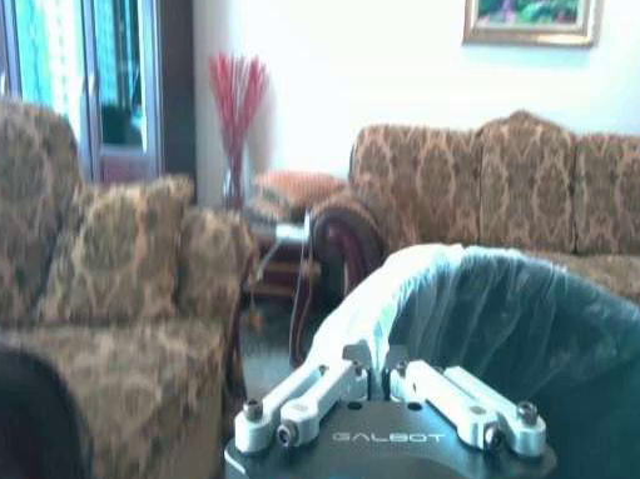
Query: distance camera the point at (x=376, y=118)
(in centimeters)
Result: 263.2 centimeters
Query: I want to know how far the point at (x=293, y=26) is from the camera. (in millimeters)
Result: 2674 millimeters
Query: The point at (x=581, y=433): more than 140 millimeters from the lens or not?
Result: Yes
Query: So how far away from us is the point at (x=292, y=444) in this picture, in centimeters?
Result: 12.7 centimeters
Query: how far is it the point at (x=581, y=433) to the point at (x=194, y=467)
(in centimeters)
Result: 119.0 centimeters
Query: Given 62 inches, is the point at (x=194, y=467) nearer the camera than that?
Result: Yes
